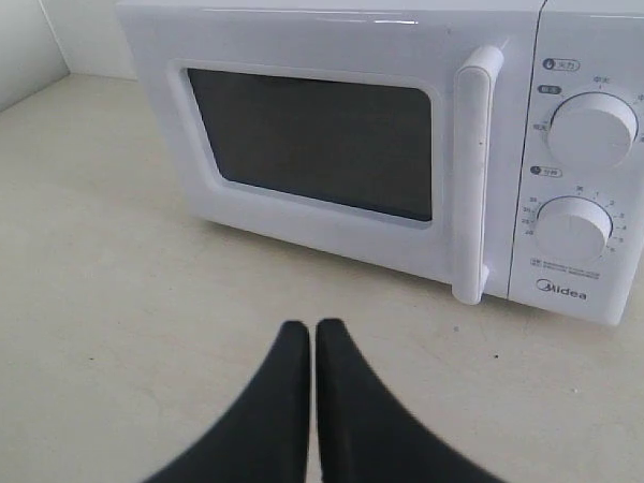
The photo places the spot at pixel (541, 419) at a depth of 15.3in.
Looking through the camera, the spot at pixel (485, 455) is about 14.8in away.
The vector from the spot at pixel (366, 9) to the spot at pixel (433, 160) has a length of 4.7in.
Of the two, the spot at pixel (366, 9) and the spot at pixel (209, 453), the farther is the spot at pixel (366, 9).
